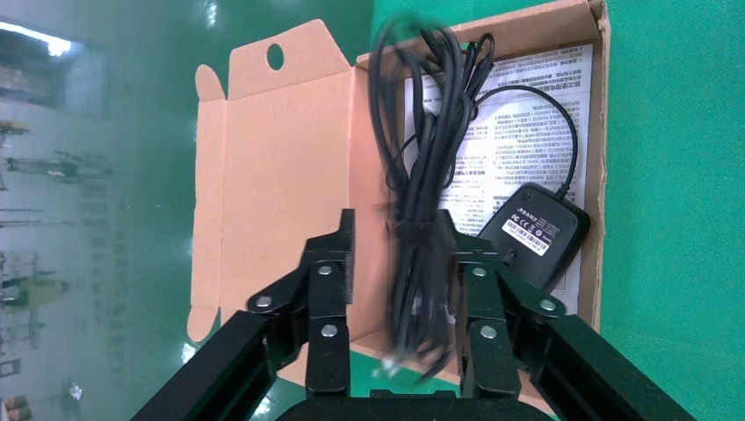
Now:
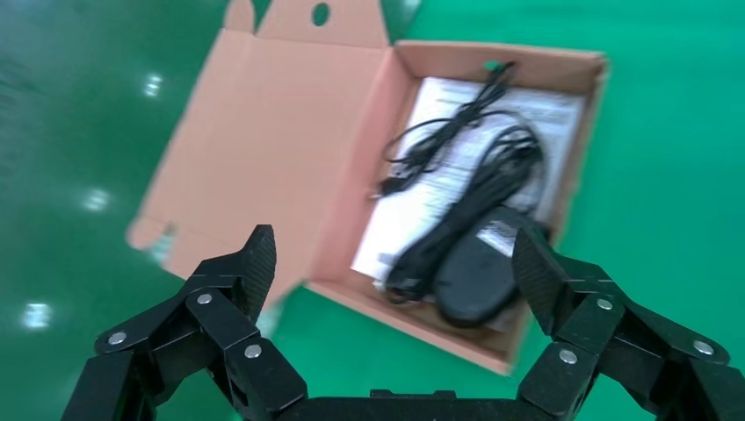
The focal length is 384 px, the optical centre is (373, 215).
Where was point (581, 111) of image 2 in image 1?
[592, 64]
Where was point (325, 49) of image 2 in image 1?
[291, 92]
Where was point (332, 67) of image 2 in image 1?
[303, 110]
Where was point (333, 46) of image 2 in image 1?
[297, 86]
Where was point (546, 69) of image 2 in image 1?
[532, 29]
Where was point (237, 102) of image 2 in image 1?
[233, 173]
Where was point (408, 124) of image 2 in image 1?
[403, 139]
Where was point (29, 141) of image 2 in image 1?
[97, 254]
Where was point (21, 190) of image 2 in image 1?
[107, 298]
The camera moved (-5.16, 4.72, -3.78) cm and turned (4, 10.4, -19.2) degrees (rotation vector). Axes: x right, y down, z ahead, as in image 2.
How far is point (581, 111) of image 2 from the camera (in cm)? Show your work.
Match in image 1: (592, 64)
Lens distortion: small
Corrected for the turn = (592, 64) rotated by (-4, -10.4, 19.2) degrees = (534, 166)
Parallax in y = 166 - 111 = 55 px
Pixels from centre = 166 - 215 = -49 px
Depth = (focal length · move down - pixels from centre · move ahead) / parallax = (384 · 4.72 - (-49) · (-3.78)) / 55 = (1812.48 - 185.22) / 55 = 1627.26 / 55 = 29.6 cm
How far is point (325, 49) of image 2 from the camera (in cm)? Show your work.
Match in image 1: (291, 92)
Lens distortion: small
Corrected for the turn = (291, 92) rotated by (-4, -10.4, 19.2) degrees = (261, 83)
Parallax in x = 261 - 325 = -64 px
Pixels from centre = 261 - 373 = -112 px
Depth = (focal length · move right - pixels from centre · move ahead) / parallax = (384 · (-5.16) - (-112) · (-3.78)) / (-64) = (-1981.44 - 423.36) / (-64) = -2404.8 / (-64) = 37.6 cm
